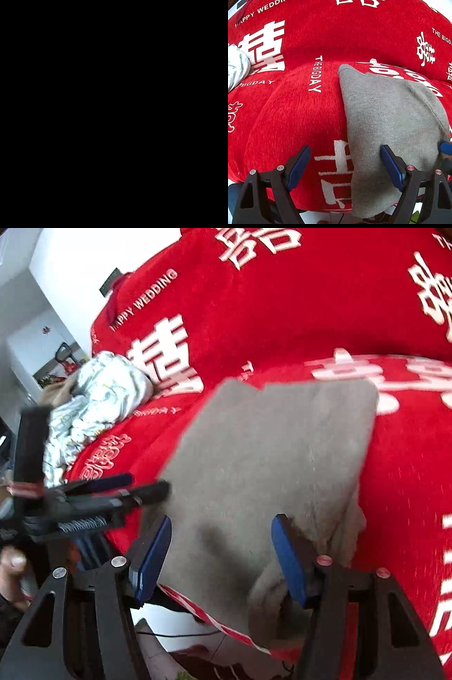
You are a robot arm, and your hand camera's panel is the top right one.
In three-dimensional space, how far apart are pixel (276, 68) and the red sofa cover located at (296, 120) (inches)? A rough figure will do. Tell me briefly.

16 inches

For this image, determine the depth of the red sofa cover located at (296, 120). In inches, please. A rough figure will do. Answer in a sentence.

It's about 8 inches away.

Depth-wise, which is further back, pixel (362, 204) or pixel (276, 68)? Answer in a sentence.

Pixel (276, 68) sits farther back.

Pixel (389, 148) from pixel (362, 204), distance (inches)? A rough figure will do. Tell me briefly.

3 inches or so.

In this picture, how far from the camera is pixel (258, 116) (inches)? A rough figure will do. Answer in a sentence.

I'd estimate 9 inches.

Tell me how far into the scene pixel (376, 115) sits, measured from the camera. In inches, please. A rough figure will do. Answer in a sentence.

Pixel (376, 115) sits about 5 inches away.

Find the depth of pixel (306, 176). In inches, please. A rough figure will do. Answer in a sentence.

It's about 6 inches away.

